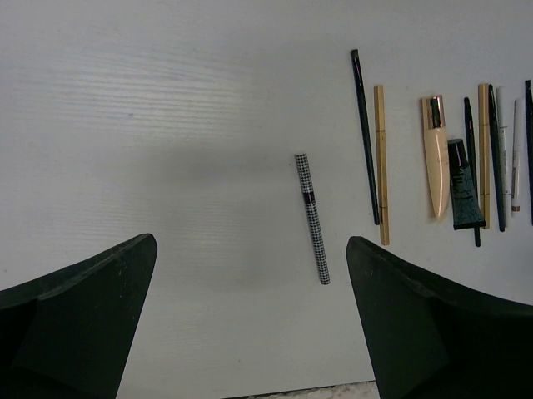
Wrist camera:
Operator: Which side, right or left, should the arm veer to avoid clipping the gold pencil seen at 378,91?
Robot: Left.
Operator: Ranked by vertical place in the image, with rank 1 nearest the top edge, which of the houndstooth pencil seen at 302,165 or the gold pencil seen at 378,91 has the lower-numbered rank?
Robot: The gold pencil.
Operator: After flipping this image so left swaps with right, is the thin black pencil seen at 361,100 on the left or right?
Robot: Left.
